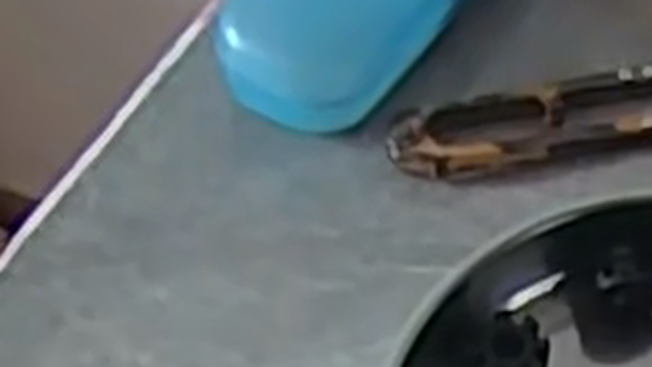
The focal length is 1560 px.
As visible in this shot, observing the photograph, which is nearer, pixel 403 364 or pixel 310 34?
pixel 403 364

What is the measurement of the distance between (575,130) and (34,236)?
14.1 cm

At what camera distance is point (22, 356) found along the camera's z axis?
14.92 inches

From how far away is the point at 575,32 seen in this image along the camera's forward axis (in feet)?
1.430

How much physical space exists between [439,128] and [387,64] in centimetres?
2.2

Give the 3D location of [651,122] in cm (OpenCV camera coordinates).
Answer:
(8.6, -1.6, 40.8)

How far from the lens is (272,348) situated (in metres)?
0.375

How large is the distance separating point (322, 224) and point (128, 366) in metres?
0.060

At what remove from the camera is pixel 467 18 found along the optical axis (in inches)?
17.59

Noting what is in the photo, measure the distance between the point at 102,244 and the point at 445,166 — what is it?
0.088 metres

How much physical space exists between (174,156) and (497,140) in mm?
85

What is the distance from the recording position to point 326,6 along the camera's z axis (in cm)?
41.1

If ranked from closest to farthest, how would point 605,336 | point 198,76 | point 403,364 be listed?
1. point 403,364
2. point 605,336
3. point 198,76

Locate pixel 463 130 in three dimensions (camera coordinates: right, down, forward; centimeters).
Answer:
(3.6, -1.4, 40.6)

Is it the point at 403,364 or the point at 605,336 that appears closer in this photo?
the point at 403,364

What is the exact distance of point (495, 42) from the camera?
0.434 meters

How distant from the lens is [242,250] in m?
0.393

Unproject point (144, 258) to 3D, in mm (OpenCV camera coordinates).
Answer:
(-45, 18, 396)

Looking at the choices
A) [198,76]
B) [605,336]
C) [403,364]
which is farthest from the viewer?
[198,76]

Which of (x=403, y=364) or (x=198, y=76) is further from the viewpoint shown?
(x=198, y=76)

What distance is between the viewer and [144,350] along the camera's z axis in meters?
0.377

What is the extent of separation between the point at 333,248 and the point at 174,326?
1.71 inches

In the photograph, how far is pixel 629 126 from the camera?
40.7 cm
